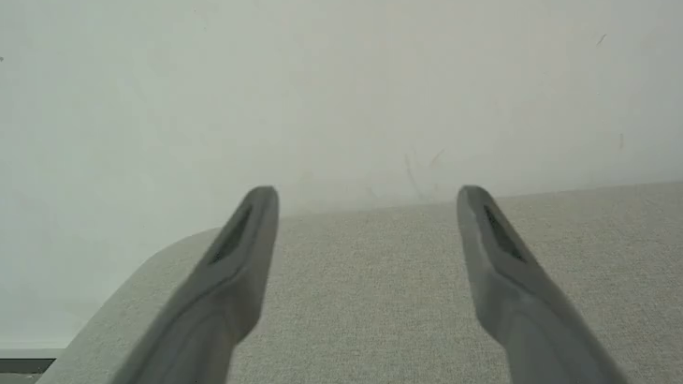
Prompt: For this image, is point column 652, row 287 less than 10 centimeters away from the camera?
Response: no

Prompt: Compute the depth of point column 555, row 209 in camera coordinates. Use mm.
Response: about 379 millimeters

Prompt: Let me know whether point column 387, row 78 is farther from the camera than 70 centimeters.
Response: no

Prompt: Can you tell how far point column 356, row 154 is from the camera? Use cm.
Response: about 61.5 centimeters

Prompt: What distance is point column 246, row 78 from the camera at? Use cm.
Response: about 58.8 centimeters

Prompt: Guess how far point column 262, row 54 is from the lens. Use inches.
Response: about 22.3 inches

